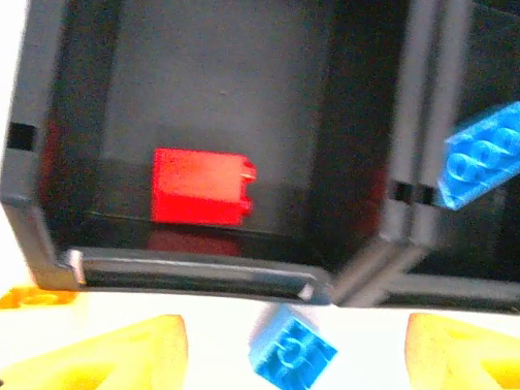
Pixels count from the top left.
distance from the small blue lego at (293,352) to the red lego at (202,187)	0.09 m.
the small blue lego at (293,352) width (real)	0.04 m.
